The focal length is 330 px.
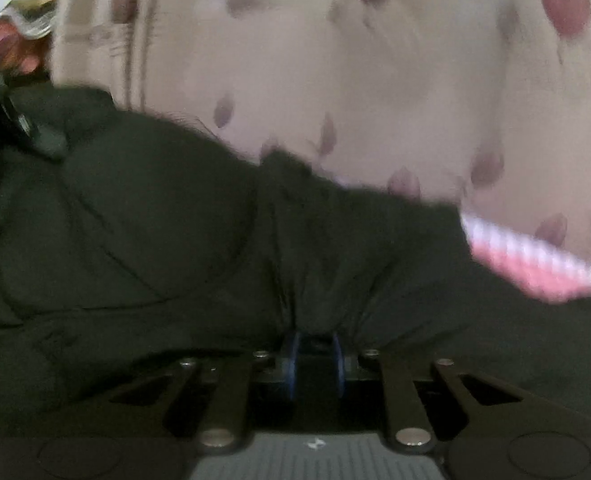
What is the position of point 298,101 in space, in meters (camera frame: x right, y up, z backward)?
(0.003, 0.246, -0.558)

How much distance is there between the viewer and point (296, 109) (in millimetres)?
567

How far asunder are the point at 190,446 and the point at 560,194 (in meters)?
0.523

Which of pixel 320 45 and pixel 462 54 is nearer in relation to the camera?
pixel 462 54

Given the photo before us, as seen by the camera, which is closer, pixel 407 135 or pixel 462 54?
pixel 462 54

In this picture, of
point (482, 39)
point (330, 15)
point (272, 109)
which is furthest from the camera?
point (272, 109)

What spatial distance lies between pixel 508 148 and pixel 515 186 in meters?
0.057

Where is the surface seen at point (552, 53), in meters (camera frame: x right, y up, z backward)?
(0.331, 0.256, -0.289)

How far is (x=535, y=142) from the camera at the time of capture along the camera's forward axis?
1.182ft

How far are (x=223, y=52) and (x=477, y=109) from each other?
0.484 meters

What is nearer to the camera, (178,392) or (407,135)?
(178,392)

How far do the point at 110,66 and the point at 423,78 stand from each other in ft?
2.248

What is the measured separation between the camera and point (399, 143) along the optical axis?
47.9 cm

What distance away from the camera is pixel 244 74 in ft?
1.944

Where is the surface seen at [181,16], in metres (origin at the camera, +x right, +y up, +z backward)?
(-0.240, 0.461, -0.545)

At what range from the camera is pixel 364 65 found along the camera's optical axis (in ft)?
1.439

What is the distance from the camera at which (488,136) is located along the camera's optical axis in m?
0.402

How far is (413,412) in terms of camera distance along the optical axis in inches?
2.36

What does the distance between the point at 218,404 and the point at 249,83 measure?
63.4 centimetres

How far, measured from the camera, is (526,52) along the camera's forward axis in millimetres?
309

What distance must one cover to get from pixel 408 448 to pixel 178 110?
0.763m

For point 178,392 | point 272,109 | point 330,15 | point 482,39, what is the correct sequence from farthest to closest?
point 272,109 → point 330,15 → point 482,39 → point 178,392

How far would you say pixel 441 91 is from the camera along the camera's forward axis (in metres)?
0.416
